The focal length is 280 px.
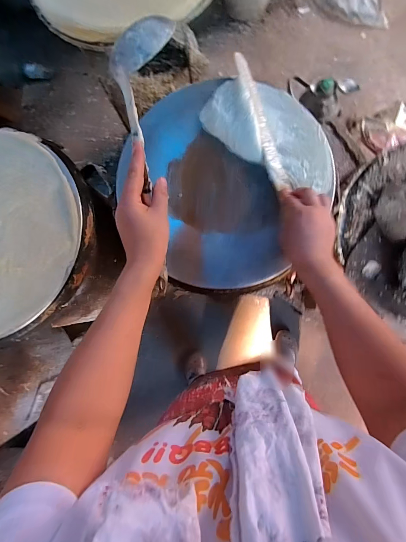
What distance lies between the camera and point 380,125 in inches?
42.22

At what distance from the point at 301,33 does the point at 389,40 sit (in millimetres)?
415

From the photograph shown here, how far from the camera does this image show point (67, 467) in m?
0.262

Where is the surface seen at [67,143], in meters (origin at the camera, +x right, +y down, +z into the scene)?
(-0.656, -0.620, 1.376)

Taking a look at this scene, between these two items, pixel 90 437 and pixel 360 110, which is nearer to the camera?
pixel 90 437

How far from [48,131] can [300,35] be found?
1.341 m

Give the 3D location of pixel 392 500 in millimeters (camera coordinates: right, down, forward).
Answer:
(123, 149, 185)

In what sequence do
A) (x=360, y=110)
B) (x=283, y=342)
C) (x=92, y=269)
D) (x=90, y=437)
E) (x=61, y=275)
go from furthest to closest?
(x=360, y=110) > (x=283, y=342) > (x=92, y=269) > (x=61, y=275) > (x=90, y=437)

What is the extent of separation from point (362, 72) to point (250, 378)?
1.664 m

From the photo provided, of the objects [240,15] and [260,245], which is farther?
[240,15]

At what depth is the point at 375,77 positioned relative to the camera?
136.5 cm

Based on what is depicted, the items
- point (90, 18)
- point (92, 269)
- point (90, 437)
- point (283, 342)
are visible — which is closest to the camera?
point (90, 437)

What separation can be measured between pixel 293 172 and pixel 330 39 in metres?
1.411

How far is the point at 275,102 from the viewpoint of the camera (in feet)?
1.607

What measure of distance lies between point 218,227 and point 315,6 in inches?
64.60

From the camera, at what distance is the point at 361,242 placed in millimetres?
572

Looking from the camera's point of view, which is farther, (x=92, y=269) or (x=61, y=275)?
(x=92, y=269)

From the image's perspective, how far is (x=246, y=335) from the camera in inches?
49.22

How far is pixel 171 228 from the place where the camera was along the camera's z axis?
484 mm

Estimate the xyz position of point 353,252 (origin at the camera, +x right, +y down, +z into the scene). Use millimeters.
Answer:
(304, -38, 573)

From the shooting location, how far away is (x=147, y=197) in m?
0.357

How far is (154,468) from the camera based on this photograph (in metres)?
0.240

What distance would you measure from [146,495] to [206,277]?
1.116ft
